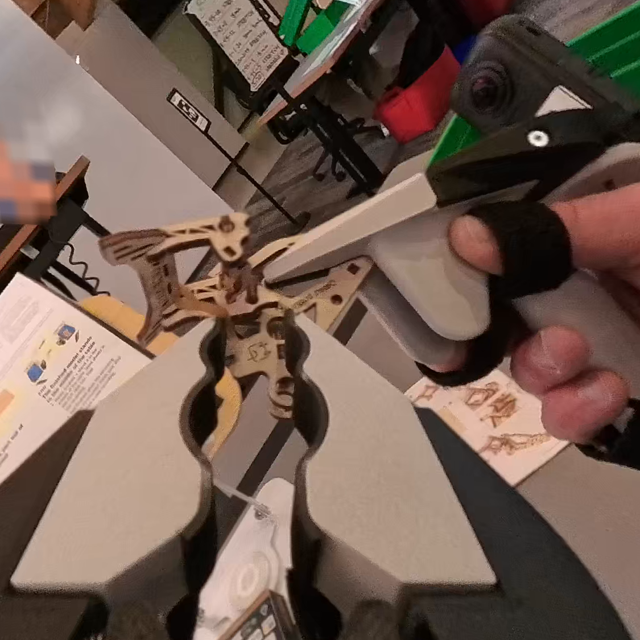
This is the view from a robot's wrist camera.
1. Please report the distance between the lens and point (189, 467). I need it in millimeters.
Approximately 75 mm
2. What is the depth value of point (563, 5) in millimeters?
Approximately 2664 mm
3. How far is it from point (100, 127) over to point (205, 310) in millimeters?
Approximately 5138 mm
